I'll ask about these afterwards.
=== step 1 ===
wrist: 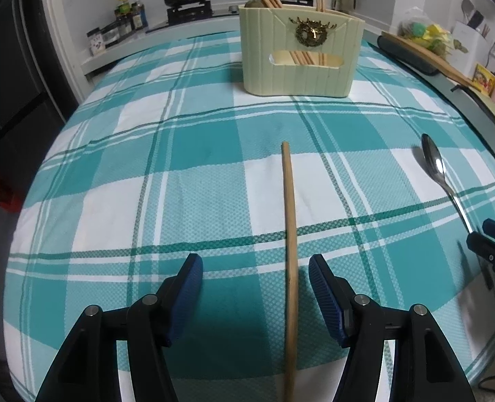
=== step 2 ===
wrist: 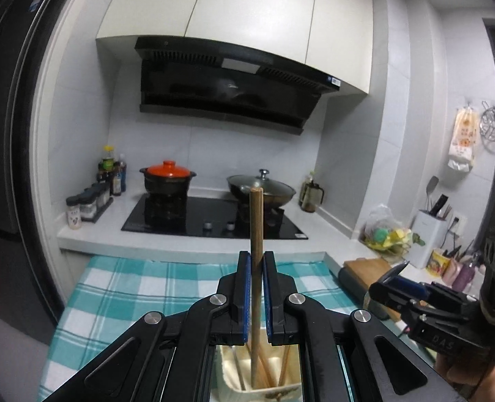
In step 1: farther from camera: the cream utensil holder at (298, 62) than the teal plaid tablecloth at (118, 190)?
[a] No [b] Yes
[b]
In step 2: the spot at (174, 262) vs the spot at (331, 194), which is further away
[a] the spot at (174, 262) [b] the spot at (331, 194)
[b]
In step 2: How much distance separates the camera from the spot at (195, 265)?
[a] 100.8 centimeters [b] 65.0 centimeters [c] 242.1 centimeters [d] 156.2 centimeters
[b]
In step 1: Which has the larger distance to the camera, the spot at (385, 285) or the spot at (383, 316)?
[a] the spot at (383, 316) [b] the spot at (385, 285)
[b]
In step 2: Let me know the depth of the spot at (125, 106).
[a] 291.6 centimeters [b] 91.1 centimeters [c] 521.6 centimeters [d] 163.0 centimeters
[b]
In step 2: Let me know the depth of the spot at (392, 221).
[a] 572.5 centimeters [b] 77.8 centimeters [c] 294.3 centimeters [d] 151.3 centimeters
[b]
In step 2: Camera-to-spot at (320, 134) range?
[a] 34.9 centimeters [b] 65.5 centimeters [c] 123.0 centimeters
[c]
